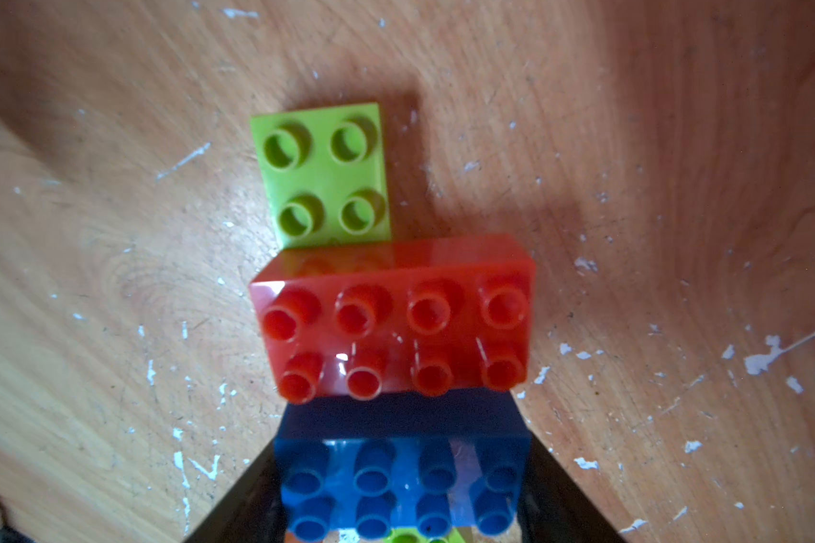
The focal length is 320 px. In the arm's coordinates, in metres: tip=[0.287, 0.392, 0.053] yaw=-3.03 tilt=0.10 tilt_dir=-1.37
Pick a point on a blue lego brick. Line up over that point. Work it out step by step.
Blue lego brick: at (440, 463)
Where the gripper would land: (407, 370)
Offset right in the image: about 0.008 m
Offset up in the image: about 0.012 m, after correcting for the viewing angle (in raw pixels, the point is below the landing spot)
Image right, in the arm's axes = (cos(yaw), sin(yaw)) = (cos(-3.03), sin(-3.03)) = (-0.994, -0.111)
Image up, in the arm's axes = (-sin(yaw), cos(yaw)) = (0.111, -0.994)
Move = offset right * image right + offset up * image up = 0.008 * (-0.994, -0.111) + 0.012 * (0.111, -0.994) = (-0.007, -0.013) m
Goal = tip + move = (0.287, 0.392) + (-0.007, -0.013) = (0.280, 0.379) m
Length of the move = sqrt((-0.007)^2 + (-0.013)^2) = 0.015 m
Lined up before the move (within 0.02 m)? 0.015 < 0.02, so yes
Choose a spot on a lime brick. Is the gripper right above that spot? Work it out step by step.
Lime brick: at (319, 148)
Where the gripper would land: (407, 370)
Offset right in the image: about -0.022 m
Offset up in the image: about 0.078 m
Image right, in the arm's axes = (cos(yaw), sin(yaw)) = (cos(-3.03), sin(-3.03)) = (-0.994, -0.111)
Image up, in the arm's axes = (-sin(yaw), cos(yaw)) = (0.111, -0.994)
Move = offset right * image right + offset up * image up = -0.022 * (-0.994, -0.111) + 0.078 * (0.111, -0.994) = (0.031, -0.075) m
Goal = tip + move = (0.287, 0.392) + (0.031, -0.075) = (0.318, 0.317) m
Length of the move = sqrt(0.031^2 + (-0.075)^2) = 0.081 m
Lined up (within 0.02 m)? 0.081 >= 0.02, so no
